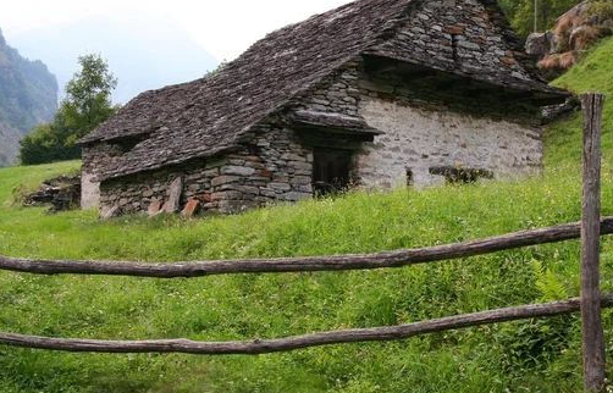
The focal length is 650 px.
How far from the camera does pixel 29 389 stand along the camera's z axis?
5482 millimetres

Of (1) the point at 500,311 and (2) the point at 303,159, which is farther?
(2) the point at 303,159

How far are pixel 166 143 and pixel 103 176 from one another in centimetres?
204

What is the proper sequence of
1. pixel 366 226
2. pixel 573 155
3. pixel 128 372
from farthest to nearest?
pixel 573 155, pixel 366 226, pixel 128 372

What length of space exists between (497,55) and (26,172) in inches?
1235

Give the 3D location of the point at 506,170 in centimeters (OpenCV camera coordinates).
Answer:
(492, -65, 1621)

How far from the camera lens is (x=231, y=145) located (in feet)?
42.0

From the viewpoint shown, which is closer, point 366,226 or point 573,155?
point 366,226

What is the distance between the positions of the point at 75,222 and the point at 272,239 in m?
10.2

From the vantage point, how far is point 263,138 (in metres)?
13.4

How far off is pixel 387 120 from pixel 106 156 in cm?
1504

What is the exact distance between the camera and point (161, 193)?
49.5 ft

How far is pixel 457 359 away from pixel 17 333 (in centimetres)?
414

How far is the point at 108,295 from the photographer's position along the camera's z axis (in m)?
7.91

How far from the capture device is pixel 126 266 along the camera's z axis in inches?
227

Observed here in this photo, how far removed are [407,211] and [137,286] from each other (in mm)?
3652

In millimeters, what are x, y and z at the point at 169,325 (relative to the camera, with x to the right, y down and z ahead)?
(-1439, 1349, 6863)

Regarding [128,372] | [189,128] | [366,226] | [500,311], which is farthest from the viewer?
[189,128]

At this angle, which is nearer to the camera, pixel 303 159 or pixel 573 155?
pixel 303 159

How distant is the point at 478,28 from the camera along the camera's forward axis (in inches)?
638

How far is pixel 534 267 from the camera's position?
5.81m

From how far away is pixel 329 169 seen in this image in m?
14.4

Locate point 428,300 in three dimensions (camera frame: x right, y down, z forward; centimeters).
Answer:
(116, 100, 628)
